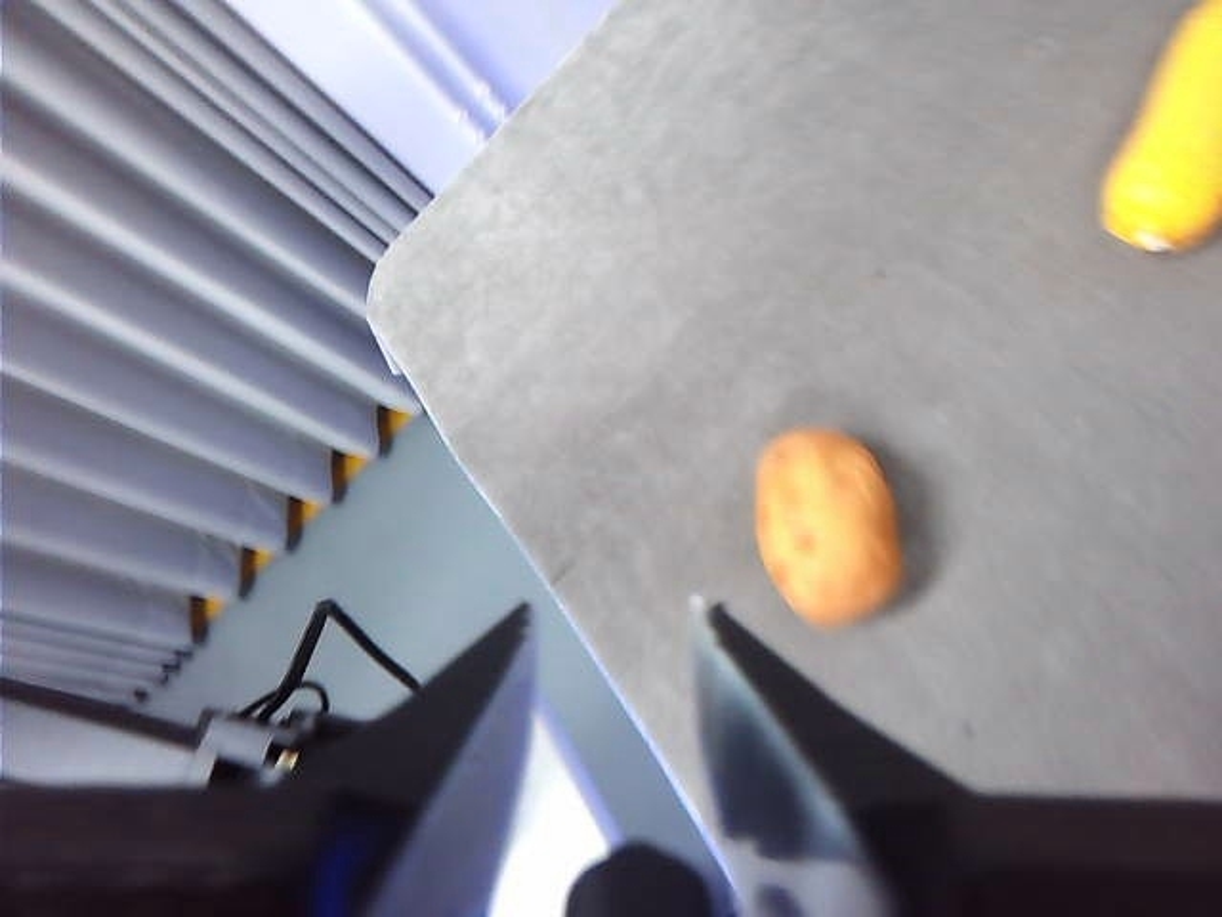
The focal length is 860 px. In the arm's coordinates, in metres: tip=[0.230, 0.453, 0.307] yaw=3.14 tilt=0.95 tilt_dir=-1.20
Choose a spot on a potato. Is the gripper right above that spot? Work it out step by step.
Potato: at (827, 526)
Spot straight below the gripper: (930, 811)
Error right in the picture ~ -0.016 m
Error up in the picture ~ 0.108 m
Picture right, in the arm's axes = (cos(yaw), sin(yaw)) = (cos(3.14), sin(3.14)) = (-1.000, 0.002)
Picture up, in the arm's axes = (-sin(yaw), cos(yaw)) = (-0.002, -1.000)
Move = error right * picture right + error up * picture up = -0.016 * (-1.000, 0.002) + 0.108 * (-0.002, -1.000) = (0.016, -0.108) m
New position = tip + move = (0.230, 0.453) + (0.016, -0.108) = (0.246, 0.345) m
Distance to move = sqrt(0.016**2 + (-0.108)**2) = 0.109 m
Lined up (within 0.02 m)? 0.109 >= 0.02, so no
